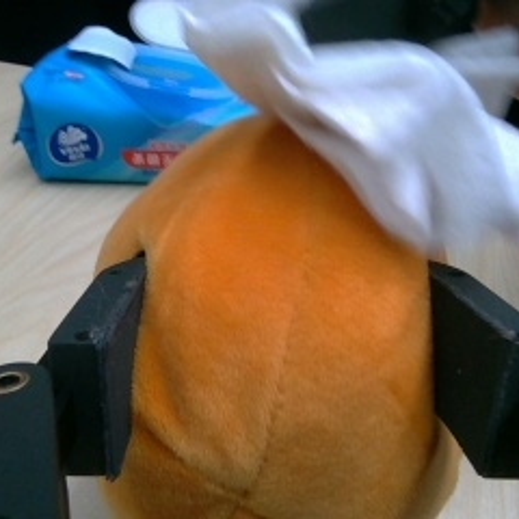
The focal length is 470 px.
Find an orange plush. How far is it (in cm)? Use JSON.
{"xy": [286, 429], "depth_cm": 7.4}
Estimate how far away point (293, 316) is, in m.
0.077
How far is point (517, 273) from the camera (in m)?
0.278
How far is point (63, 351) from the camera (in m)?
0.066
